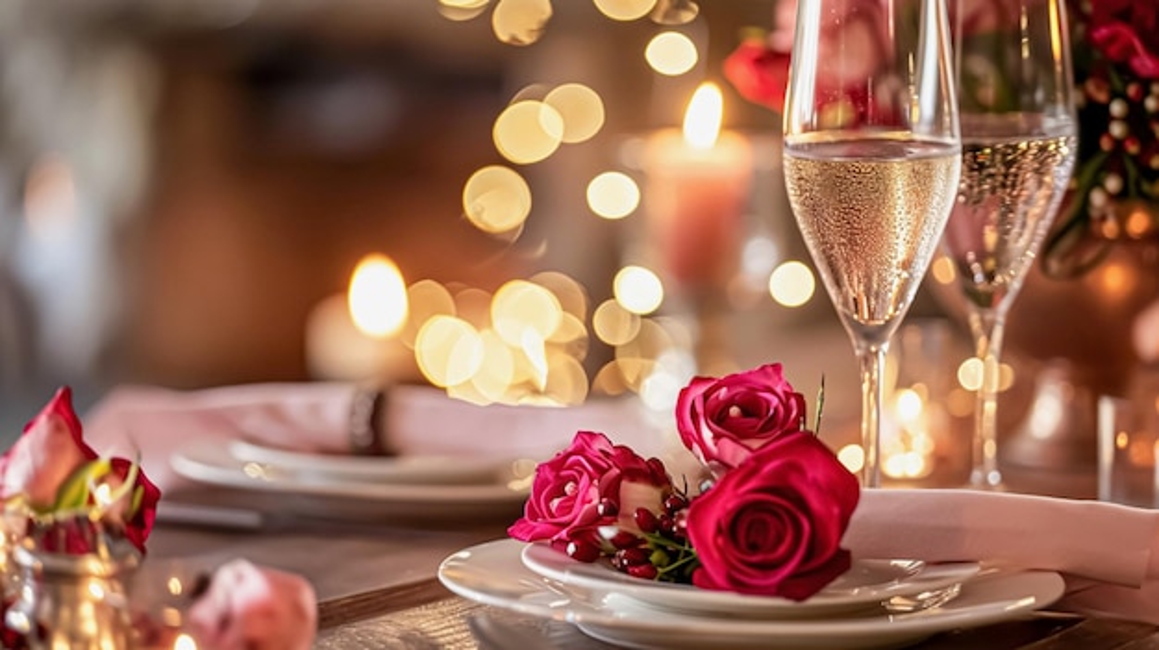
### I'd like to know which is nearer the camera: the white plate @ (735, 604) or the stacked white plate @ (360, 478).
white plate

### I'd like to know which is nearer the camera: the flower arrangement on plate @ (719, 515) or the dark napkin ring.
flower arrangement on plate

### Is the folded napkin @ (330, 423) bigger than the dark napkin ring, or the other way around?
folded napkin

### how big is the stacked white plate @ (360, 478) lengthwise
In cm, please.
22

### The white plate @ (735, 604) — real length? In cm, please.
20

